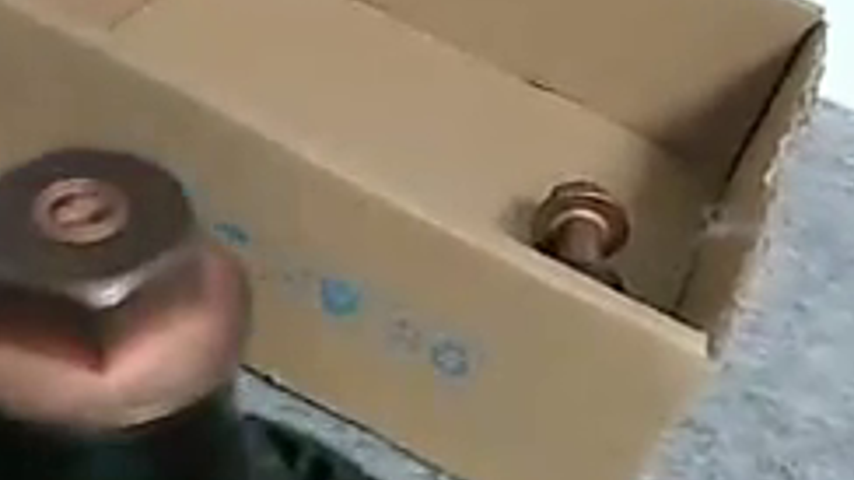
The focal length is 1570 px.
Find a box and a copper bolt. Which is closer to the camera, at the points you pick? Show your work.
Box: at (376, 36), depth ≈ 40.9 cm
Copper bolt: at (579, 225), depth ≈ 33.7 cm
Compare the depths: 33.7 < 40.9
Answer: copper bolt
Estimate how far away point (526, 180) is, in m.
0.372
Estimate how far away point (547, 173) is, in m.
0.377
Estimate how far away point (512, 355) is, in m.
0.270
